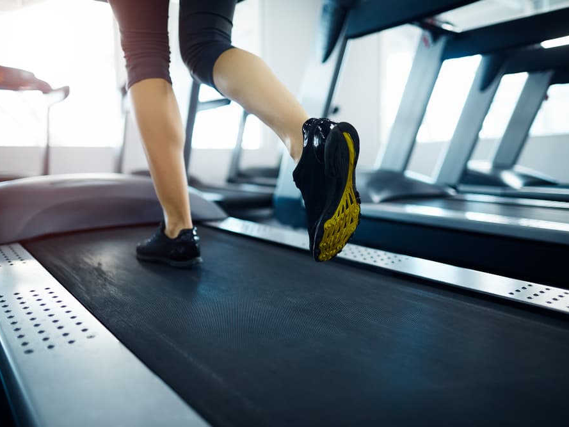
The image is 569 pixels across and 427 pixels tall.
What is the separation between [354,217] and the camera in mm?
843

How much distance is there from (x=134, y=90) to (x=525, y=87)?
3.60 m

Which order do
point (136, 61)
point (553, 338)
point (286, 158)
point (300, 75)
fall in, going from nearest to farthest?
point (553, 338) < point (136, 61) < point (286, 158) < point (300, 75)

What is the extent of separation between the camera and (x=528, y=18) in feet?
7.58

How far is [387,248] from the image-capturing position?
5.89 feet

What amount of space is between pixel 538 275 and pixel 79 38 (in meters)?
4.01

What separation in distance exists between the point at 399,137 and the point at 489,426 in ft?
8.22

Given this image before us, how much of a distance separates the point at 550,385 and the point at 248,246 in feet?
3.27

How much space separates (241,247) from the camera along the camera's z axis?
1.41m

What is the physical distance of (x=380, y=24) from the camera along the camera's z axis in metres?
1.91

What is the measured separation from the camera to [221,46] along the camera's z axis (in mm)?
919

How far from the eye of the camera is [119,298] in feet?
2.86

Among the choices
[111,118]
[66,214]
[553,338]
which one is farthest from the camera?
[111,118]

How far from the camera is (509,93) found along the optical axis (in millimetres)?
5154

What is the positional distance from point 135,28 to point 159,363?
0.80m

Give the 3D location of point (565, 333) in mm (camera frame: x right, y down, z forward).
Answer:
(476, 204, 733)

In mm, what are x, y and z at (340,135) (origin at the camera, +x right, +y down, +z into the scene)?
(101, -143, 776)

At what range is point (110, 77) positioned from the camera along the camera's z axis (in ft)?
13.1

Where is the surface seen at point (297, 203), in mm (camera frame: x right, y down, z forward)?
(70, -51, 2238)

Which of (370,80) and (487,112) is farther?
(370,80)

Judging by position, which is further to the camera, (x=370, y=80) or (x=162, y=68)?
(x=370, y=80)

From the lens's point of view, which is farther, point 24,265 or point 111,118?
point 111,118

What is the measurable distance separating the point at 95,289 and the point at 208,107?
8.20ft
